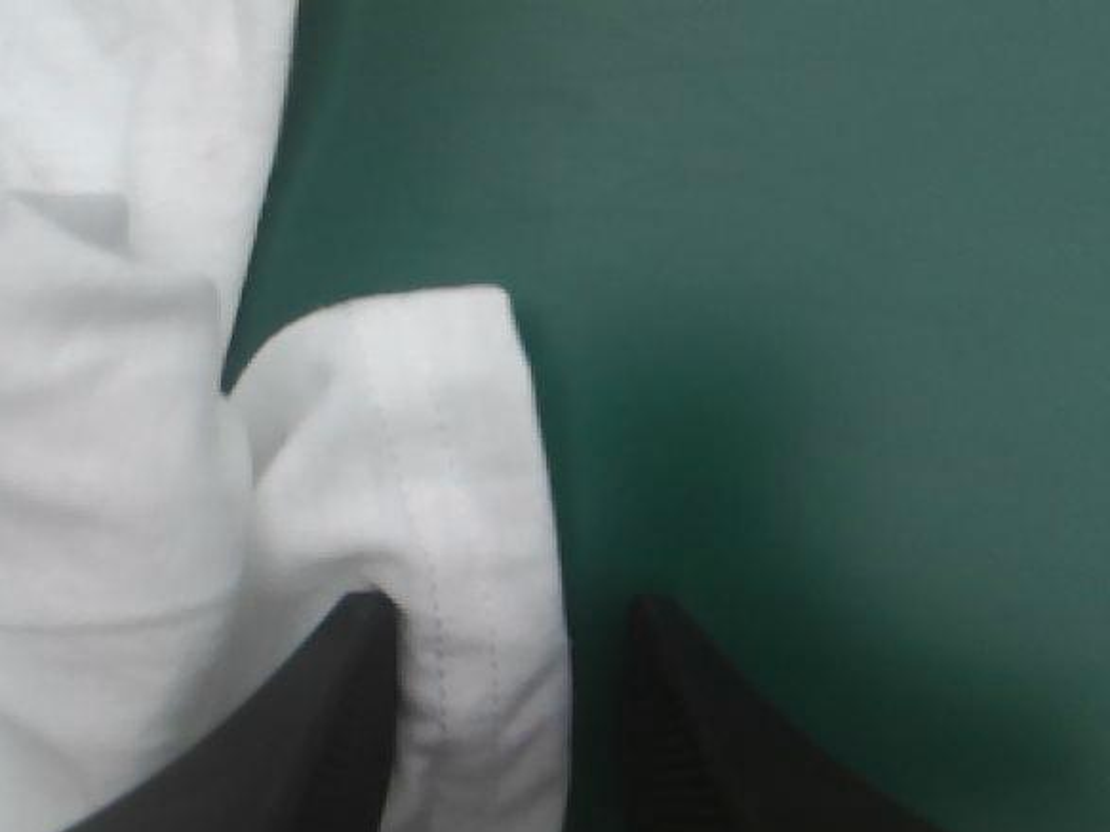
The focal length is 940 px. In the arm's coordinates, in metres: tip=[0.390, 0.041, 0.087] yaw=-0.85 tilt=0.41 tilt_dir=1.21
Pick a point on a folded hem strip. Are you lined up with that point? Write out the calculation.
Folded hem strip: at (463, 494)
Spot straight below the gripper: (508, 660)
Gap right in the image ≈ -0.004 m
Gap up in the image ≈ 0.022 m
Image right, in the arm's axes = (cos(yaw), sin(yaw)) = (cos(-0.85), sin(-0.85)) = (0.660, -0.751)
Image up, in the arm's axes = (-sin(yaw), cos(yaw)) = (0.751, 0.660)
Move = gap right × image right + gap up × image up = -0.004 × (0.660, -0.751) + 0.022 × (0.751, 0.660) = (0.014, 0.018) m
Target = tip + move = (0.390, 0.041) + (0.014, 0.018) = (0.404, 0.059) m
Length of the move = √(0.014² + 0.018²) = 0.023 m
Lined up (within 0.02 m)? 0.023 ≥ 0.02, so no
